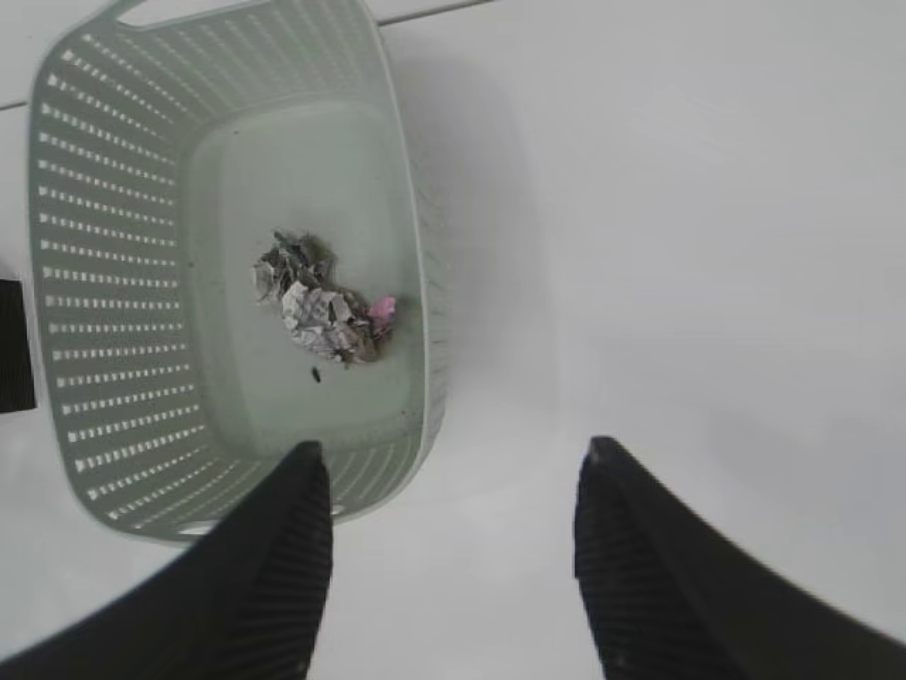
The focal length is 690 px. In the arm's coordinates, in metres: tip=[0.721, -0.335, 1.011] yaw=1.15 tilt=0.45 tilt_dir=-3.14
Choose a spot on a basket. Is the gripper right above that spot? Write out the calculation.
Basket: pixel (193, 135)
Going straight down, the gripper lands at: (527, 358)
Gap right in the picture ≈ -0.172 m
Gap up in the picture ≈ 0.113 m
Picture right, in the arm's axes = (cos(yaw), sin(yaw)) = (cos(1.15), sin(1.15)) = (0.408, 0.913)
Picture up, in the arm's axes = (-sin(yaw), cos(yaw)) = (-0.913, 0.408)
Move = gap right × picture right + gap up × picture up = -0.172 × (0.408, 0.913) + 0.113 × (-0.913, 0.408) = (-0.173, -0.111) m
Goal = tip + move = (0.721, -0.335) + (-0.173, -0.111) = (0.548, -0.446) m
Length of the move = √((-0.173)² + (-0.111)²) = 0.206 m
Lined up (within 0.02 m)? 0.206 ≥ 0.02, so no
